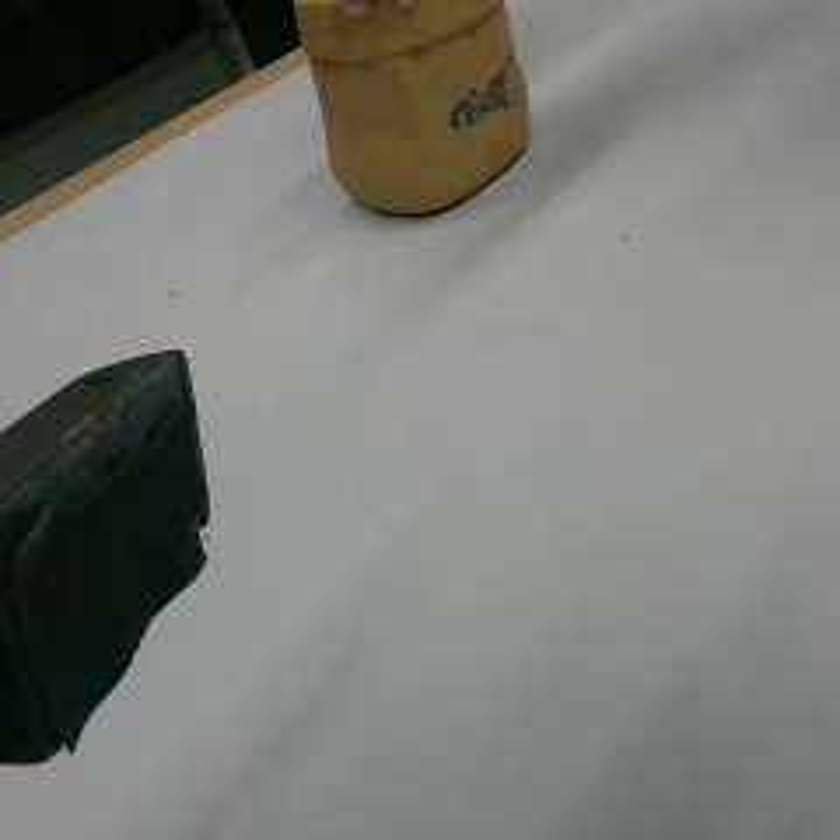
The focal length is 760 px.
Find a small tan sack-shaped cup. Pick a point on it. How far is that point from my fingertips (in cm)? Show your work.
Where the fingertips would meet: pixel (558, 463), depth ≈ 11.2 cm
Small tan sack-shaped cup: pixel (418, 96), depth ≈ 26.5 cm
Forward = object depth - fingertip depth = 26.5 - 11.2 = 15.3 cm
Right of the fingertips ≈ -3.5 cm
Down from the fingertips ≈ -12.0 cm
Total distance = sqrt(forward^2 + right^2 + down^2) = sqrt(15.3^2 + (-3.5)^2 + (-12.0)^2) = 19.8 cm
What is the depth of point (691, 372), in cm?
20.3
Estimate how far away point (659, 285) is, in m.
0.234
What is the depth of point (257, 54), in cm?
170.6
